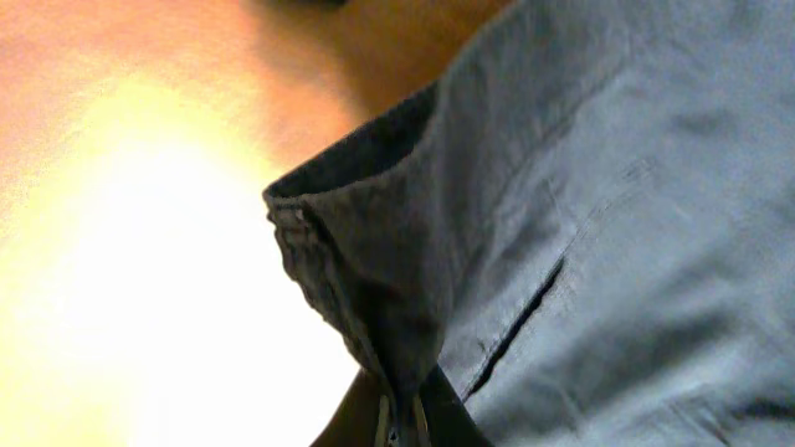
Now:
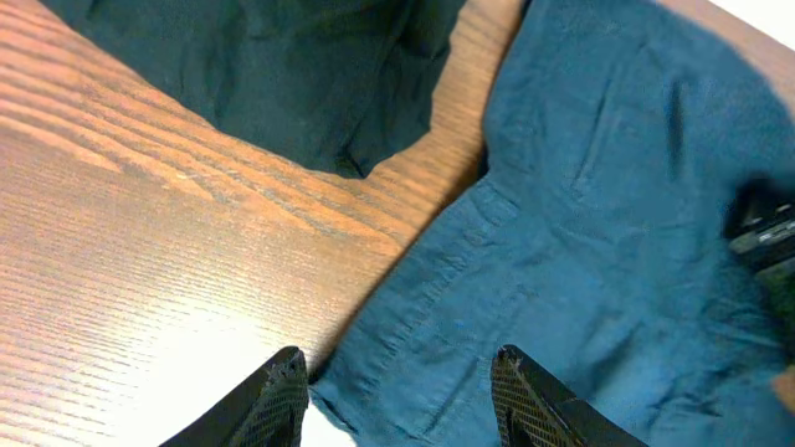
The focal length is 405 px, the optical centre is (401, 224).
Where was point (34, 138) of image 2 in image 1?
out of view
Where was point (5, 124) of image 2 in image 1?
out of view
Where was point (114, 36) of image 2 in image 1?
out of view
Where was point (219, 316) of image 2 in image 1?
[56, 295]
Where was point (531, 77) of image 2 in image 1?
out of view
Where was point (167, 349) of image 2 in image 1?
out of view
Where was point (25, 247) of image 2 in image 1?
out of view
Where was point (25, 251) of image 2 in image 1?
out of view
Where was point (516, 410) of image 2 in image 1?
on the gripper
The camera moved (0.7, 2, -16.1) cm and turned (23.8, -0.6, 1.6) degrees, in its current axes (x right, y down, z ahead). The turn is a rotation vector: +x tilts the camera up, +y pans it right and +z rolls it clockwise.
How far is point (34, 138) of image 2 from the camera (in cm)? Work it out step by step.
Same point in image 1: out of view, so can't triangulate
Depth ~ 25.7 cm
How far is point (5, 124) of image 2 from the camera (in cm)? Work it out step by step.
Same point in image 1: out of view, so can't triangulate
Depth ~ 25.3 cm
